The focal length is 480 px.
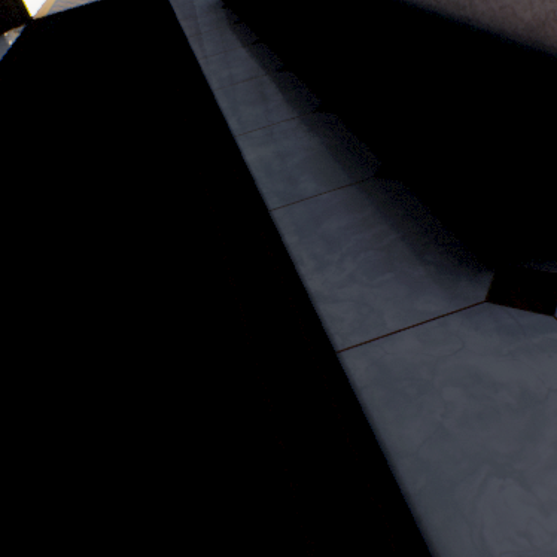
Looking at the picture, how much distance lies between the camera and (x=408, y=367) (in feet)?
3.94

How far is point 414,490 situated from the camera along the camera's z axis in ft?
3.23

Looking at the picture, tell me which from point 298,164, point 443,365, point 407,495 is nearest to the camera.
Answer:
point 407,495

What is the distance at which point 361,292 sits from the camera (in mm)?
1422

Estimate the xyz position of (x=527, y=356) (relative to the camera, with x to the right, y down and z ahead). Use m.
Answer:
(0.60, 0.19, 1.16)

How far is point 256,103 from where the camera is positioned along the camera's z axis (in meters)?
2.66

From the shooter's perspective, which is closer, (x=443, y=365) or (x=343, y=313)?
(x=443, y=365)

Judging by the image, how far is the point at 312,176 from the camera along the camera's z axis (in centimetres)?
196

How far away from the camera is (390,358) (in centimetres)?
123

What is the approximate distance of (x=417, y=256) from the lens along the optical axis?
149 cm

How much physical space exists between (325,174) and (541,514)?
1.39 m

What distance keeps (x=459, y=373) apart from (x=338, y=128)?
1.43 metres

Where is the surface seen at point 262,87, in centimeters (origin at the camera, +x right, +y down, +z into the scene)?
(-9, -115, 284)

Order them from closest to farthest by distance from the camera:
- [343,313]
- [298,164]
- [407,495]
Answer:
[407,495] < [343,313] < [298,164]

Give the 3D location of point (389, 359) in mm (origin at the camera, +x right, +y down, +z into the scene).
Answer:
(283, 206, 1228)

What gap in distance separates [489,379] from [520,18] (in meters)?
1.19

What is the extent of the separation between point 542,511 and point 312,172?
1.44 meters

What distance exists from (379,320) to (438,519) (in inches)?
20.6

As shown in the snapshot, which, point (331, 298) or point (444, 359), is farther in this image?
point (331, 298)

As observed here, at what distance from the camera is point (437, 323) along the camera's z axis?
50.4 inches

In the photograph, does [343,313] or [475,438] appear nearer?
[475,438]

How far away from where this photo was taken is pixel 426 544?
91 cm

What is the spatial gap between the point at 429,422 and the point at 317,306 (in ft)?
1.53
